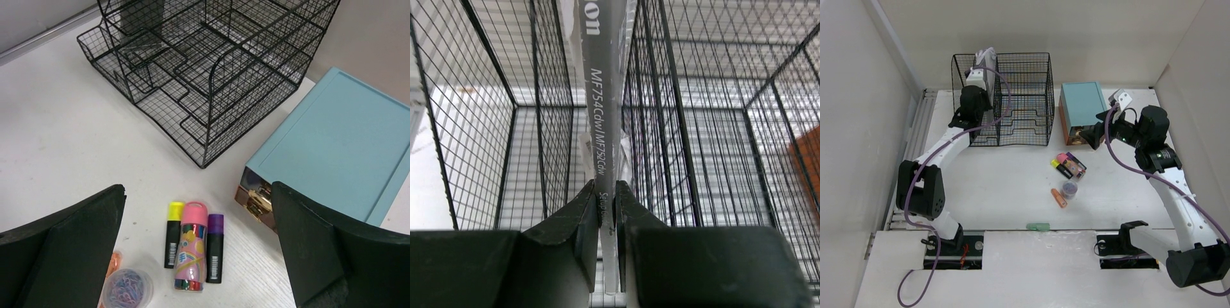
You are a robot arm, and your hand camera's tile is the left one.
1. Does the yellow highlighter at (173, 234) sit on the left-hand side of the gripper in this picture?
yes
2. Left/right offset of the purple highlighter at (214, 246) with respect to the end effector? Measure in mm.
19 mm right.
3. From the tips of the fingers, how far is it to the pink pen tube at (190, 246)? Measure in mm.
Something like 256 mm.
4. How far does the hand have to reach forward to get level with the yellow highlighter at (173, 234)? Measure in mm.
85 mm or so.
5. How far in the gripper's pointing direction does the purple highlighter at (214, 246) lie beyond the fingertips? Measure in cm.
Close to 6.5 cm.
